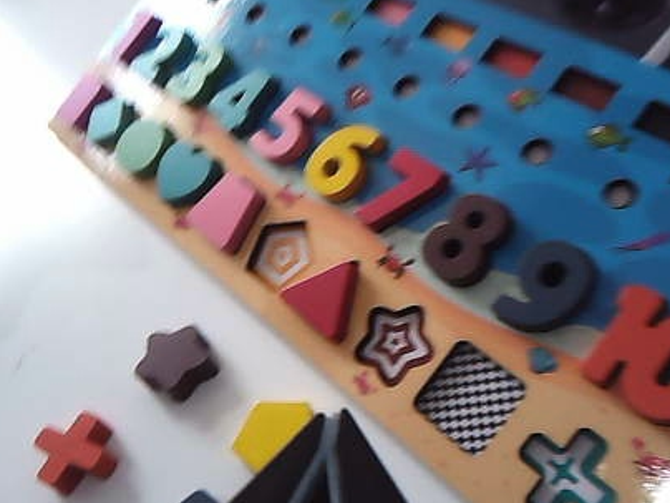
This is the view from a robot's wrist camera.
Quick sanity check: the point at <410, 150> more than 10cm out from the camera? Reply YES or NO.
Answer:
YES
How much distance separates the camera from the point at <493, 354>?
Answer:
27.7cm
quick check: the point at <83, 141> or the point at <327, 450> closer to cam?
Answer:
The point at <327, 450>
